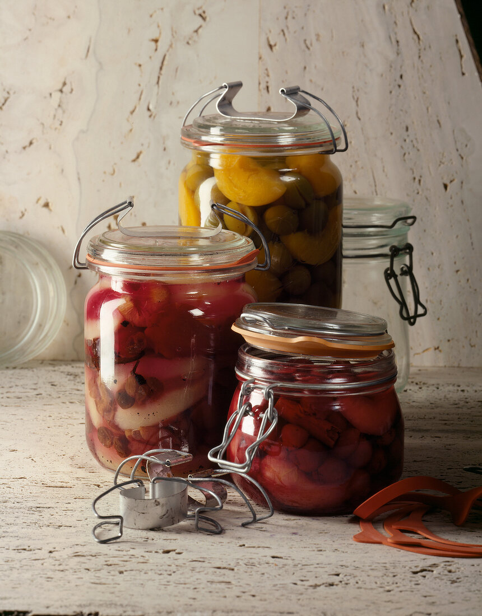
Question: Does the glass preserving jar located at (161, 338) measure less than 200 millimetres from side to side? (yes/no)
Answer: yes

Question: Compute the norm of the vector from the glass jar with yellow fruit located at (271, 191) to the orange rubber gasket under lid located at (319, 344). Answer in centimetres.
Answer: Somewhere around 13.8 centimetres.

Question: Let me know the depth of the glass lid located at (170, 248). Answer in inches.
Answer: That's 27.5 inches.

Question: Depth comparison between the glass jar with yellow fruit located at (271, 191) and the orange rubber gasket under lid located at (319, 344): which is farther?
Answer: The glass jar with yellow fruit.

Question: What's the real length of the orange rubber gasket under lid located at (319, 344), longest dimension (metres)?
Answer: I make the orange rubber gasket under lid located at (319, 344) about 0.090 metres.

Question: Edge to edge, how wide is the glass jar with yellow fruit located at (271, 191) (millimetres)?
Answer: 117 millimetres

